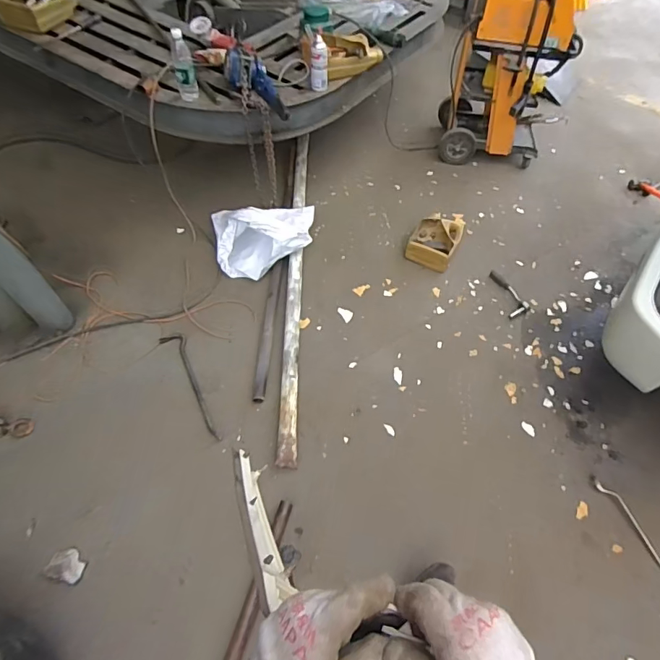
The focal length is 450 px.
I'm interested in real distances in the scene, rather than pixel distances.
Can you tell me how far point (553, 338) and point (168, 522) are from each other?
1.57m

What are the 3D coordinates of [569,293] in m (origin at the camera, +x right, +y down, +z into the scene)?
(1.069, -0.162, 1.942)

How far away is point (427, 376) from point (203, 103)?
1.37m

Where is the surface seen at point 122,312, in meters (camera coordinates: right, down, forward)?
(-0.801, -0.064, 1.856)

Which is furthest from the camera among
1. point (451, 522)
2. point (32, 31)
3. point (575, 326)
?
point (32, 31)

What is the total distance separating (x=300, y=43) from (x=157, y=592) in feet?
7.09

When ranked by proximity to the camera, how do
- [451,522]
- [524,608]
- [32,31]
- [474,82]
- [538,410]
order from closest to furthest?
[524,608] < [451,522] < [538,410] < [32,31] < [474,82]

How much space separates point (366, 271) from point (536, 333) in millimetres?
770

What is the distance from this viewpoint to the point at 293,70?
2.00m

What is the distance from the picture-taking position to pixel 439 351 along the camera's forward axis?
178.1cm

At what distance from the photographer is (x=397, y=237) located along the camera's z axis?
2.15 metres

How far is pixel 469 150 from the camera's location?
2427mm

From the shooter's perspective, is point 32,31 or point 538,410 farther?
point 32,31

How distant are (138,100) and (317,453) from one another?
155.1 cm

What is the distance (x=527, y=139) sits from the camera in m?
2.49

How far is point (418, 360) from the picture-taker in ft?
5.72

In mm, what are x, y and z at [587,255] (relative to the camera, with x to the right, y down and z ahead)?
(1227, -351, 2071)

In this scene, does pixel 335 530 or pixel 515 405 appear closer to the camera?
pixel 335 530

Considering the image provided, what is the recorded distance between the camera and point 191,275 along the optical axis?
192.8 cm

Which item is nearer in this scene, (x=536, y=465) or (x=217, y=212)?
(x=536, y=465)

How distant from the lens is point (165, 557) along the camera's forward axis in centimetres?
133.2

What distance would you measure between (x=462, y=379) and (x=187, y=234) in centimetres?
135.6

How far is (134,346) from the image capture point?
5.740 feet
